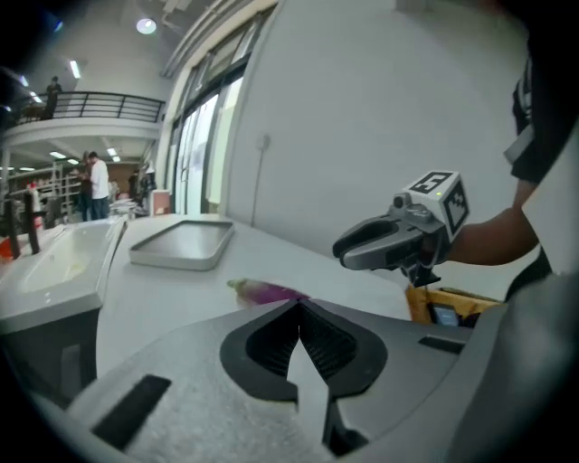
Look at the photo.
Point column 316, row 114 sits 0.560 metres from the camera.
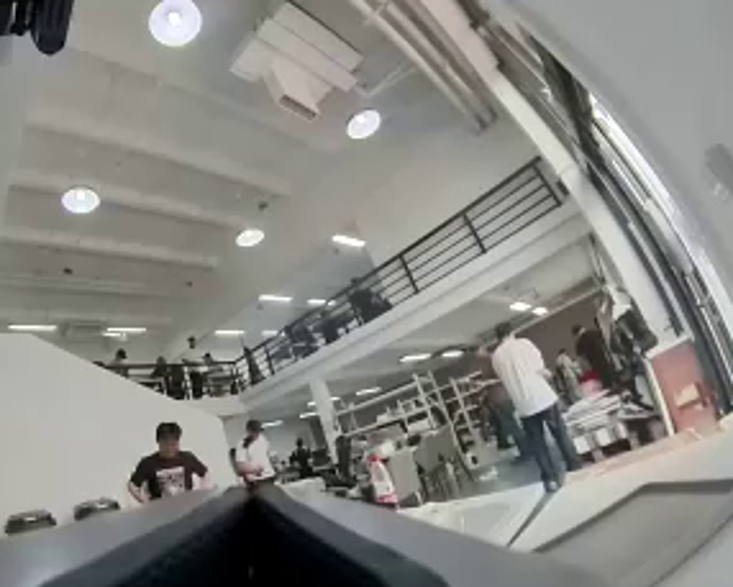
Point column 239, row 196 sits 5.987 metres from the camera.
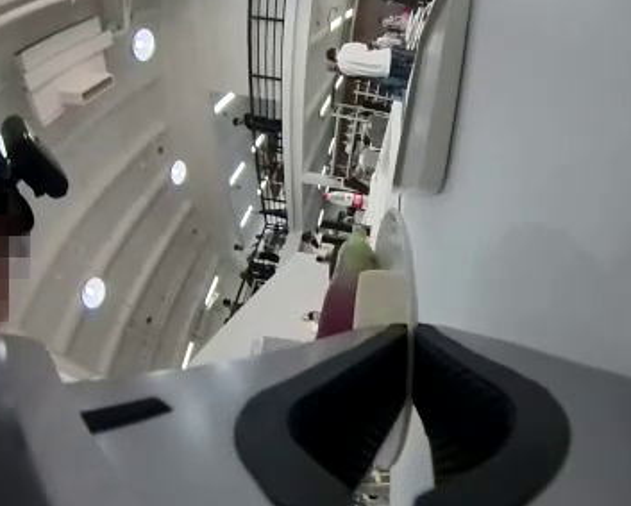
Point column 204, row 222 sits 7.294 metres from the camera.
